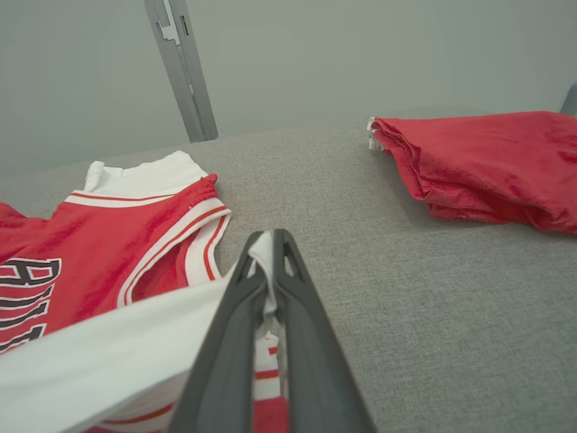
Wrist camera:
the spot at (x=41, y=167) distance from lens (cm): 71
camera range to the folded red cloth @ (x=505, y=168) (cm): 22
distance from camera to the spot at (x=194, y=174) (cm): 33
